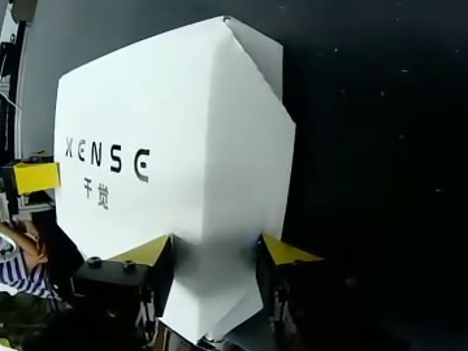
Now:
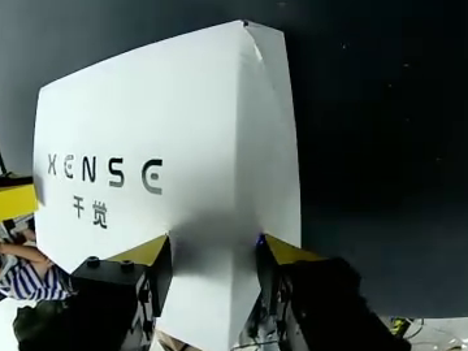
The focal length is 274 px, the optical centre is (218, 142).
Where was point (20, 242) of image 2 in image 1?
[20, 230]
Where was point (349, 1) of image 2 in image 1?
[345, 5]
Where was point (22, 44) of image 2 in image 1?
[64, 34]
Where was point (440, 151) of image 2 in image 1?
[439, 182]
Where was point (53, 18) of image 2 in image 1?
[93, 13]
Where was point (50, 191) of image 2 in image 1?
moved
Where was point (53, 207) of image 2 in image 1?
moved
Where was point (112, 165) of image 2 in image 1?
moved
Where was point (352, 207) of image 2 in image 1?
[323, 241]
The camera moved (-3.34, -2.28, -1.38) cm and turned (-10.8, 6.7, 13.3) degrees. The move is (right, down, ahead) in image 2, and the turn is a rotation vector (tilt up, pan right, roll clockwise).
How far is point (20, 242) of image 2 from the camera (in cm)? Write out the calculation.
In image 1: (20, 230)
Lens distortion: too large to triangulate
Depth by eye ~ 108.3 cm
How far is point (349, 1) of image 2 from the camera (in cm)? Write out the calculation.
In image 1: (345, 5)
Lens distortion: too large to triangulate
Depth by eye ~ 10.4 cm
